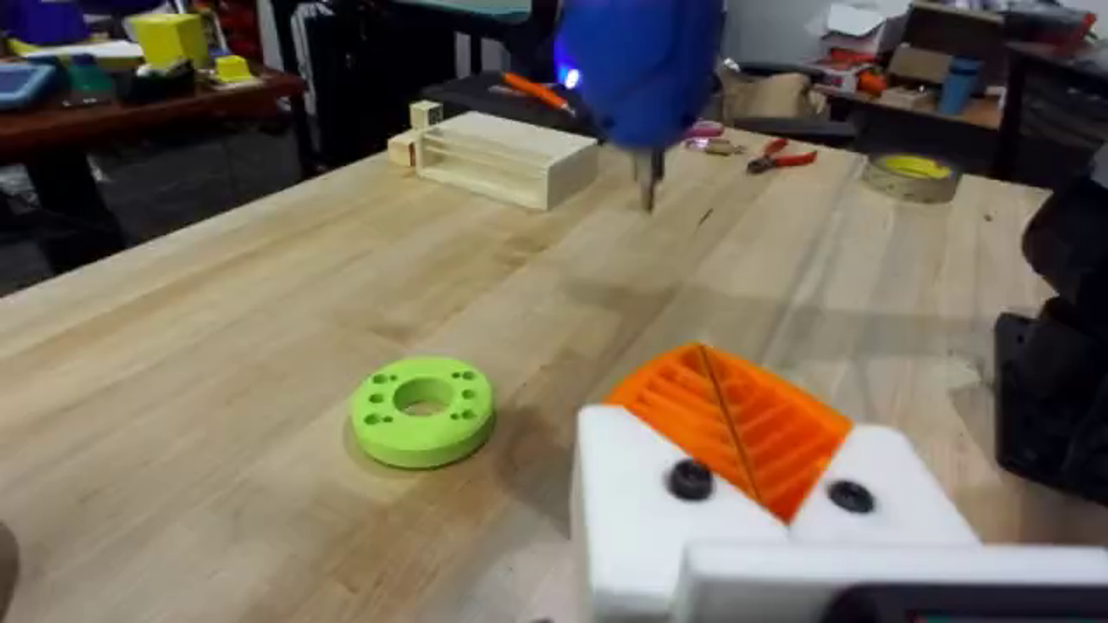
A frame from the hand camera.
Operator: Between the lime-green disc and the pale wooden box, what's closest to the camera? Reply in plain English.
Robot: The lime-green disc sits closer.
Operator: The pale wooden box, length end to end, in mm? No need to be exact. Reply in plain English.
Robot: 213 mm, roughly.
Operator: I want to know how far the pale wooden box at (502, 160) is from the lime-green disc at (421, 411). (Unit: mm) No need to be exact. Reply in plain English.
Robot: Somewhere around 374 mm.
